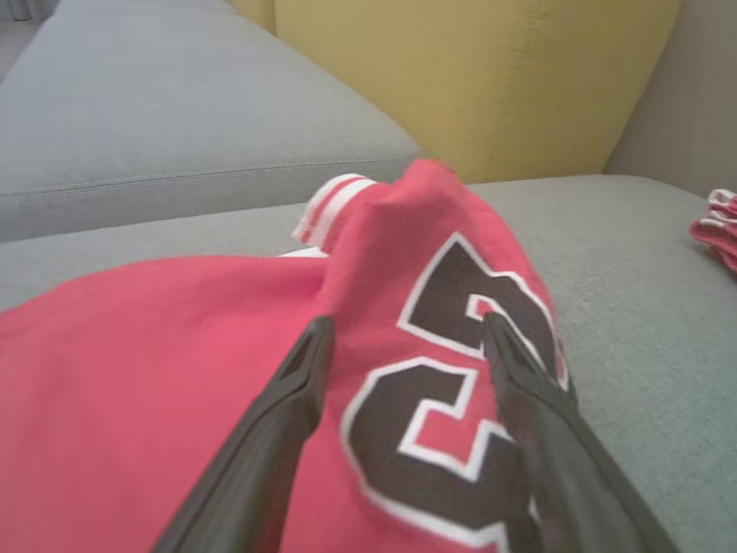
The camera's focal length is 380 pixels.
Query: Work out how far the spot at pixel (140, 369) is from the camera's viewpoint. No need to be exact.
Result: 6 inches
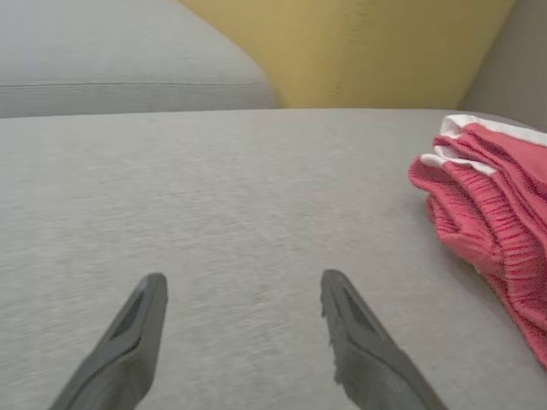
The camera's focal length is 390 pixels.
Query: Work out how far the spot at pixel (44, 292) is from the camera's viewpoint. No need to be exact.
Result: 5 inches
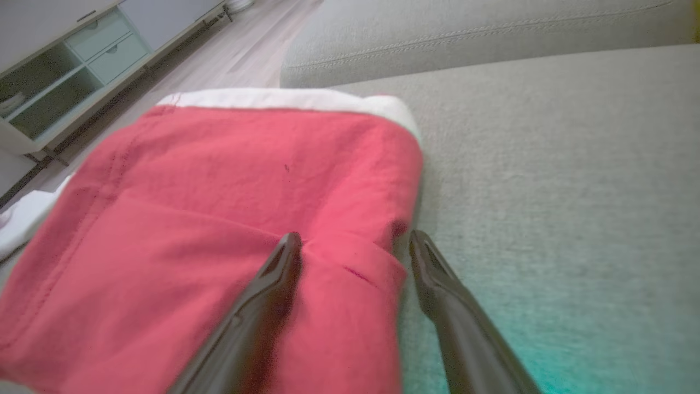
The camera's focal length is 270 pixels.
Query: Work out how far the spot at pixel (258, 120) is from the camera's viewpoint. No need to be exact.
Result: 5 inches
